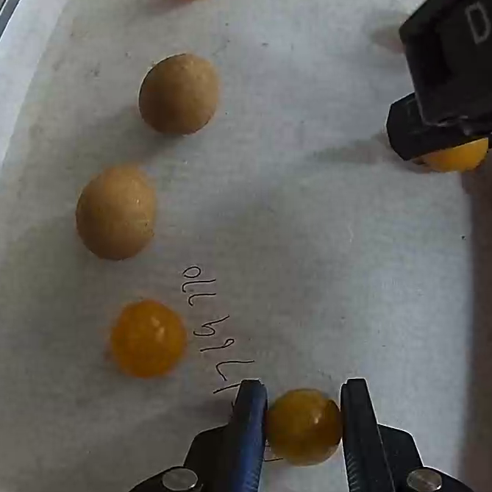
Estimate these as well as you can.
Question: In the photo, does the white tray at pixel x=334, y=263 lie right or left of the yellow cherry tomato at pixel x=146, y=340?
(A) right (B) left
Answer: (A)

Question: Is a gripper opening of 0.99 centimetres wide enough to fit around the yellow cherry tomato at pixel x=146, y=340?
(A) No (B) Yes
Answer: (A)

Question: To get to the white tray at pixel x=334, y=263, what vertical direction in the photo does the yellow cherry tomato at pixel x=146, y=340 need to move in?
(A) down (B) up
Answer: (B)

